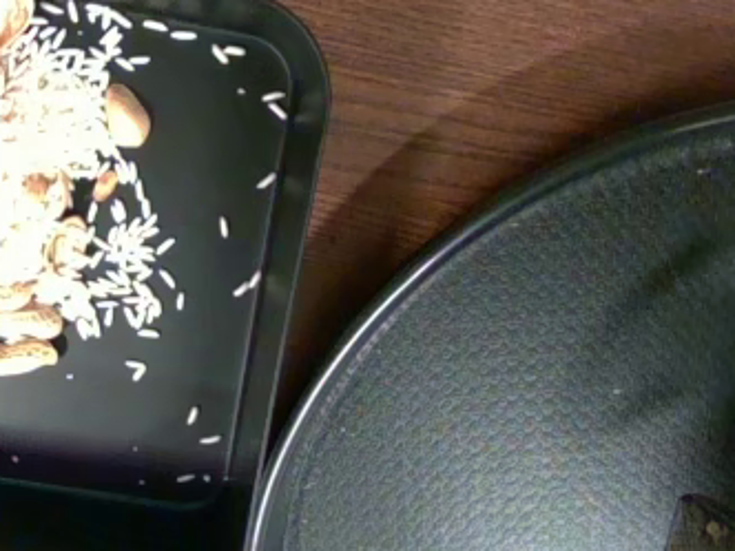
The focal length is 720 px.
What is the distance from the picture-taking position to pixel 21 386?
0.786ft

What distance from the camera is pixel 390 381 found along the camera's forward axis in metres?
0.252

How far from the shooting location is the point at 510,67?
0.227 metres

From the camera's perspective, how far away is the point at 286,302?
0.715 ft

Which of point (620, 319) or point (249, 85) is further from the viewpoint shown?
point (620, 319)

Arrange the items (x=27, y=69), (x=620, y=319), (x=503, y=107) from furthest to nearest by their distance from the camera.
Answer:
(x=620, y=319)
(x=503, y=107)
(x=27, y=69)

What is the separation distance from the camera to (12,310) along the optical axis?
0.742ft

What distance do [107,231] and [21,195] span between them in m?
0.028

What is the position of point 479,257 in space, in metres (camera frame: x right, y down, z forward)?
(0.037, -0.006, 0.241)

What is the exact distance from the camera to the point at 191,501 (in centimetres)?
25.9

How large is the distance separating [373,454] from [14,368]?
0.128 meters

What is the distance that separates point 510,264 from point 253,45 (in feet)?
0.355

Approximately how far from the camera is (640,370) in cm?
26.0

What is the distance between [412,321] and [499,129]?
2.72 inches

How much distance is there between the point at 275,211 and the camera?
23.1 cm

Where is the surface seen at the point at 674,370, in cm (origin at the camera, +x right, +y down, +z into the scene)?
(10.8, 3.4, 26.1)

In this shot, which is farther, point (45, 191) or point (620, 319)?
point (620, 319)

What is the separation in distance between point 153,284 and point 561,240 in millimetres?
135

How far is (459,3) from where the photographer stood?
22.0 centimetres

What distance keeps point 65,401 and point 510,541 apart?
173mm

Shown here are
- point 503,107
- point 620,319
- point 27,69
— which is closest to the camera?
point 27,69

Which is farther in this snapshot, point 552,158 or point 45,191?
point 552,158

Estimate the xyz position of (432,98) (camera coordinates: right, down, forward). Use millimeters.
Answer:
(20, -55, 228)
